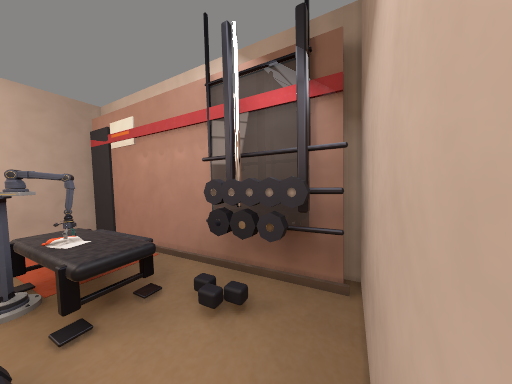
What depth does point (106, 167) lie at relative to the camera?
134.86 inches

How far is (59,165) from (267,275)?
4.176 m

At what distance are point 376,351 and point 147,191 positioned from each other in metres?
3.215

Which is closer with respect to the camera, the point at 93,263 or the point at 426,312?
the point at 426,312

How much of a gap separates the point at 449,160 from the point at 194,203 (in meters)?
2.553

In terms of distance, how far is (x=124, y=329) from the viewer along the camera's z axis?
1315 mm

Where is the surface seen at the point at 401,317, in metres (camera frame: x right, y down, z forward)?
(0.278, 0.240, 0.354)

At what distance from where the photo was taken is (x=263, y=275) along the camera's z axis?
200.7 centimetres

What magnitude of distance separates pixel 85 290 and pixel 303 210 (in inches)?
88.27

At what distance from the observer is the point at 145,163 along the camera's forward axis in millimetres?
2953

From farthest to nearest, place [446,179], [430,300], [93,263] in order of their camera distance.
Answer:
1. [93,263]
2. [430,300]
3. [446,179]

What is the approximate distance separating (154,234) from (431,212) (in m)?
3.344

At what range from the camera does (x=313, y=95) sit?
1.701m

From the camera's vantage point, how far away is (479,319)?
0.138m

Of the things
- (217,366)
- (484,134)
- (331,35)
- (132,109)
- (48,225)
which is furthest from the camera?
(48,225)

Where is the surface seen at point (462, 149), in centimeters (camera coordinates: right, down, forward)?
(17.8, -3.7, 16.0)

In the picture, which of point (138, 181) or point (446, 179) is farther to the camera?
point (138, 181)

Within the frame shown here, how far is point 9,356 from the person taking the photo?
44.30 inches

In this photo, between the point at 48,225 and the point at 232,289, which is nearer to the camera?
the point at 232,289

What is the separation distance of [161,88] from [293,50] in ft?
7.508

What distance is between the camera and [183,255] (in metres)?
2.565

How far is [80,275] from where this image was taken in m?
1.199

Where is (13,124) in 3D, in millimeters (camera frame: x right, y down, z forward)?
(-3806, -1059, 2906)
